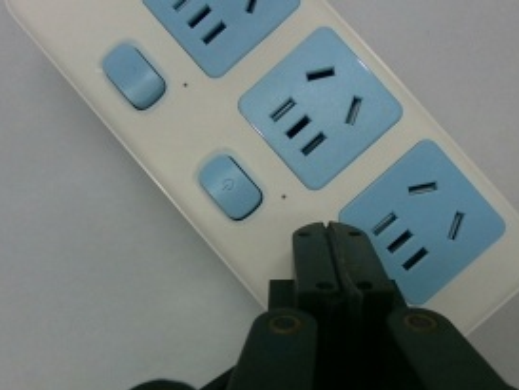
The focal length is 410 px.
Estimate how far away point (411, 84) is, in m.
0.142
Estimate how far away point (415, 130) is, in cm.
11.3
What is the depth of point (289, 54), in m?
0.115
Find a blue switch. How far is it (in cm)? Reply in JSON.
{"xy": [132, 73], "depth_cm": 11.6}
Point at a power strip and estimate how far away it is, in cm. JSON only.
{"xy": [263, 117], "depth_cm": 11.5}
